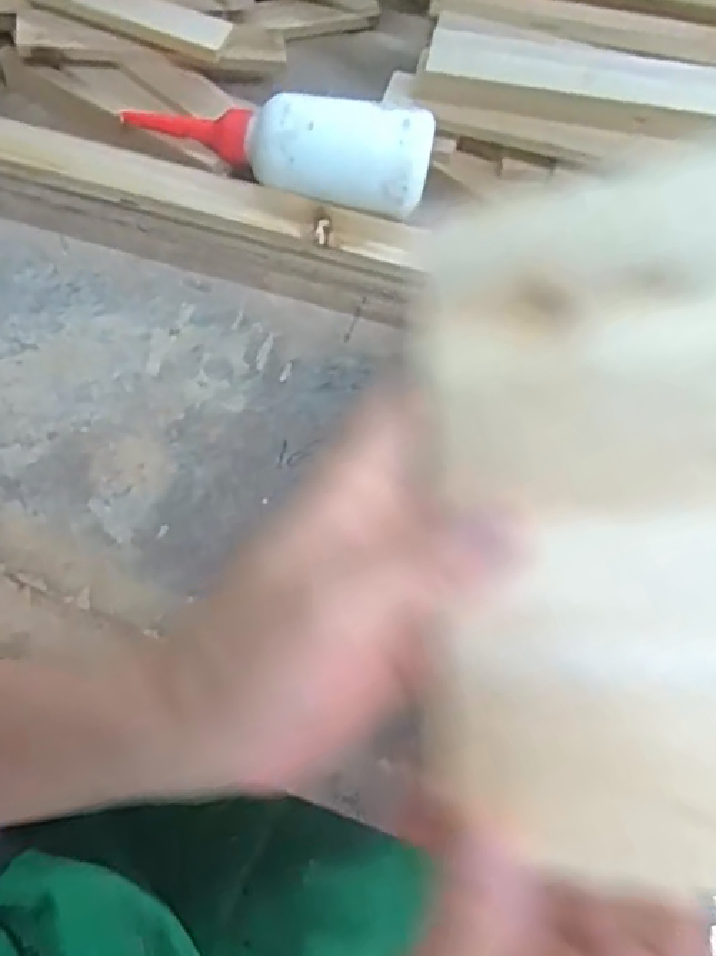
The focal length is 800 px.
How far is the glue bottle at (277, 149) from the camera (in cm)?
45.2
